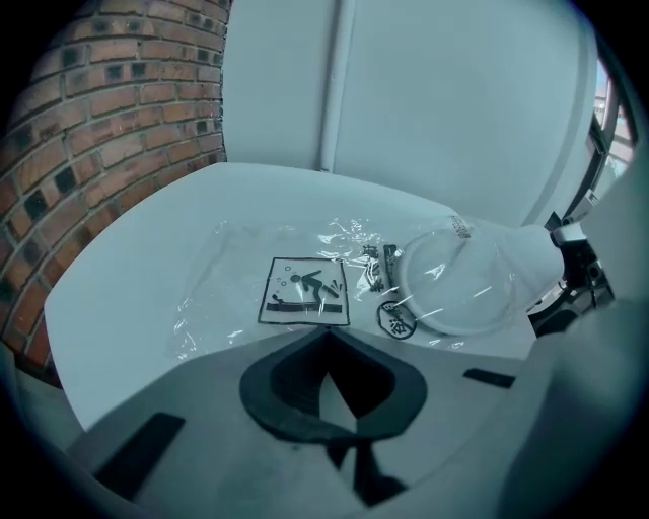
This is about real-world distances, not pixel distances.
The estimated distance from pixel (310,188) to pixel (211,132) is 18 in.
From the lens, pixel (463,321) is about 5 in away.
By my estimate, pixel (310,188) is 12 in from the camera.
